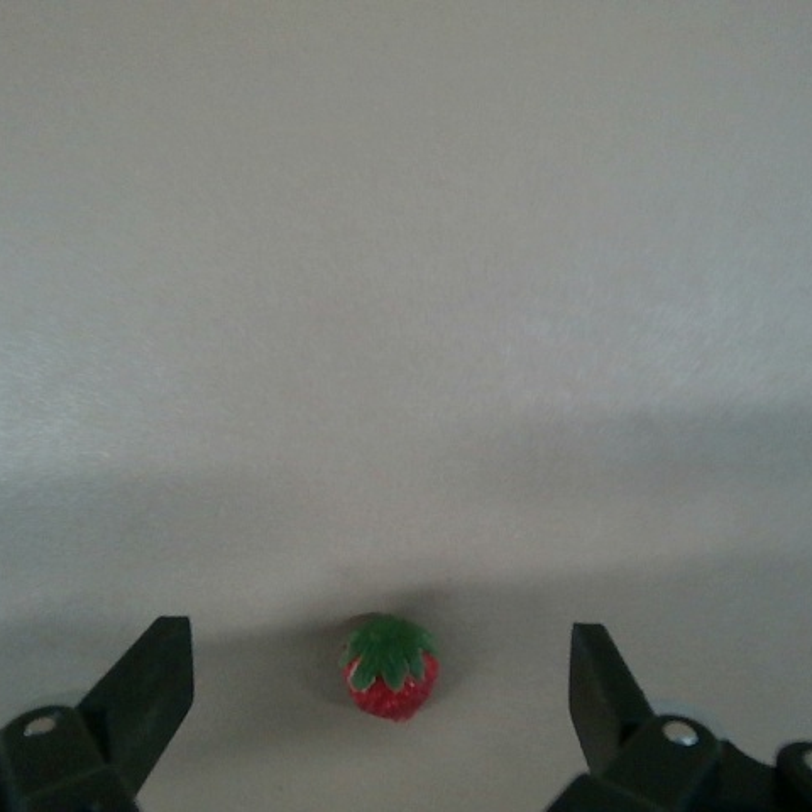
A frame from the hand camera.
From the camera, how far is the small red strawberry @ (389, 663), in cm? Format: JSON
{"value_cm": 20.1}
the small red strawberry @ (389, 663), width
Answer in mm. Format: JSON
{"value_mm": 29}
